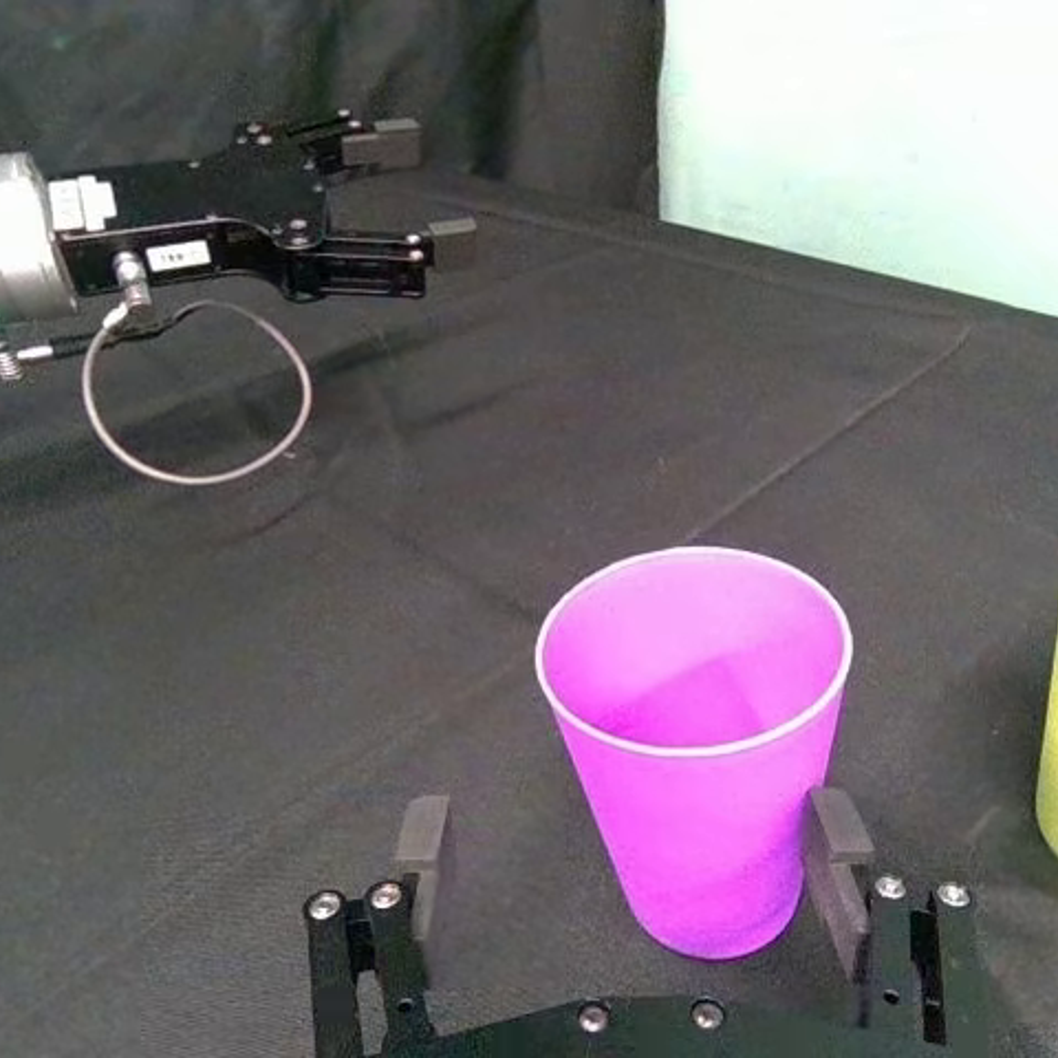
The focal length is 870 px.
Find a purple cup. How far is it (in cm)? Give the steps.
Location: (688, 662)
Endpoints: (637, 917), (716, 546)
Span in pixels = √((716 − 637)² + (917 − 546)²) = 379 px
Real span ≈ 9.2 cm
Distance = focal length × real span / span in pixels = 870 × 9.2 / 379 = 21.1 cm
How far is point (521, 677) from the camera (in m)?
0.288
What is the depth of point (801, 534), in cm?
33.6
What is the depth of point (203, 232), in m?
0.319
